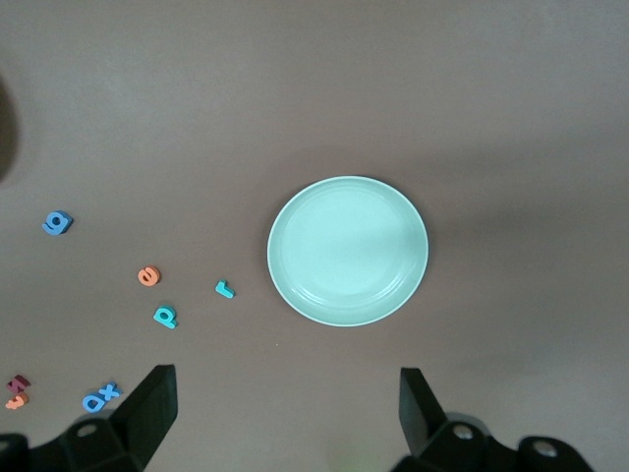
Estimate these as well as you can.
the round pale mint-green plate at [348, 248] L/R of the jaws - right
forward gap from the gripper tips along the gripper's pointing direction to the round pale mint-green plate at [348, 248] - 33.0 centimetres
